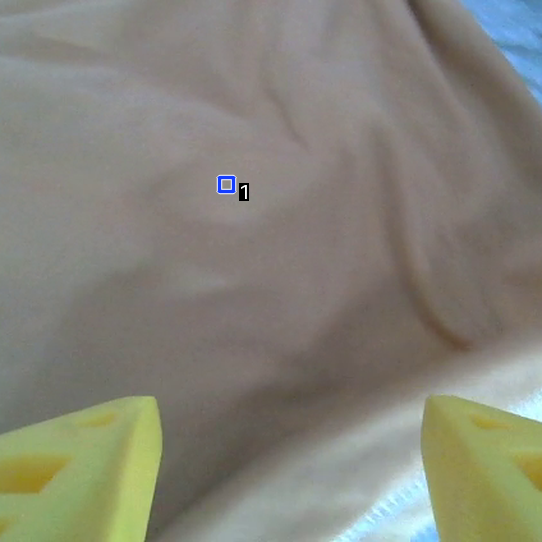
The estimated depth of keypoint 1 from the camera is 19.0 cm.
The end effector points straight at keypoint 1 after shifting 2.4 cm to the left and 0.7 cm up.
